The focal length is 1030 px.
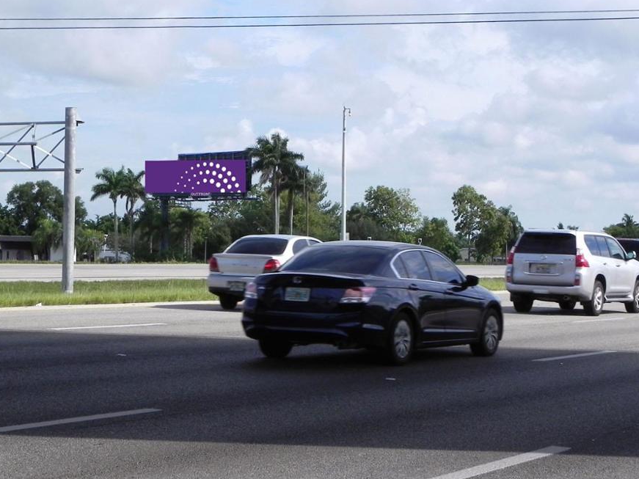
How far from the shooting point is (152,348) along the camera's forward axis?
14458 millimetres

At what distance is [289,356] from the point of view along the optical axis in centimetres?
1379

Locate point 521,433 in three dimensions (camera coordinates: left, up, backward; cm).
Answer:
(-167, -161, -854)

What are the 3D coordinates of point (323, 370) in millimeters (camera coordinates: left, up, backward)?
(-44, -1575, -12464)

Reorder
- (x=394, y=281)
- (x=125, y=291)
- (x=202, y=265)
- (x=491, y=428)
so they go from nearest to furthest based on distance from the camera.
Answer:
(x=491, y=428) → (x=394, y=281) → (x=125, y=291) → (x=202, y=265)

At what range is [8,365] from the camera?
12.2 metres

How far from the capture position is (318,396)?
10308 millimetres

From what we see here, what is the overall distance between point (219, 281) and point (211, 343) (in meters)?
7.87

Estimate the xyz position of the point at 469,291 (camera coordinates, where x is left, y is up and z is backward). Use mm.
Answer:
(-2085, -722, -14326)

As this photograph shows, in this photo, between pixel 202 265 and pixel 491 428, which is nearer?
pixel 491 428

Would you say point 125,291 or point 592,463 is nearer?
point 592,463

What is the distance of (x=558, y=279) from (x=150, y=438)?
16.8m

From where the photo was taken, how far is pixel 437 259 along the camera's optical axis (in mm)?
13985

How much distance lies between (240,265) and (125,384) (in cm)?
1234

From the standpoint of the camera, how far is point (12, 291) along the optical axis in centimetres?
3316

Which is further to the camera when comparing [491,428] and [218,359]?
[218,359]

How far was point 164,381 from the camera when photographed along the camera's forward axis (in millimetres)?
11151

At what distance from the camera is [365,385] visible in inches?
441

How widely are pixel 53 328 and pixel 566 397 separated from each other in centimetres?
980

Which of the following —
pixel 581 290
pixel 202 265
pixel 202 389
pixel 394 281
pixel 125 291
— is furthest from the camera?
pixel 202 265

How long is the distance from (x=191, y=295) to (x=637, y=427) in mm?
19686

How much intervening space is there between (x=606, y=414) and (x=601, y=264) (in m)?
14.9

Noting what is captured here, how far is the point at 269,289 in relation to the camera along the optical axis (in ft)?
41.0
